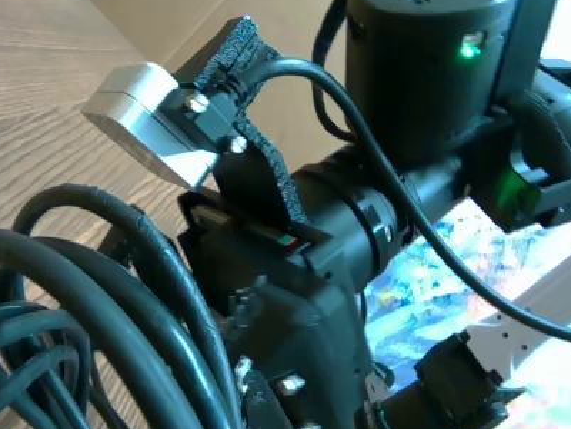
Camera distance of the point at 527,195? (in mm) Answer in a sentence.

The point at 527,195 has a depth from the camera of 217 mm.

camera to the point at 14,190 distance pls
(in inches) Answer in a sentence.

In camera coordinates, the point at 14,190 has a depth of 13.0 in.

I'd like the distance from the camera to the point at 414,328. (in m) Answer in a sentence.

The point at 414,328 has a depth from the camera of 1.091 m.

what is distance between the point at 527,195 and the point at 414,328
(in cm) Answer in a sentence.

The point at 414,328 lies at a distance from the point at 527,195 of about 93.3 cm.

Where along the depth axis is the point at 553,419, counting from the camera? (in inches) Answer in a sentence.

The point at 553,419 lies at roughly 42.3 in from the camera.

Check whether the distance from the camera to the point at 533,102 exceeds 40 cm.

No.

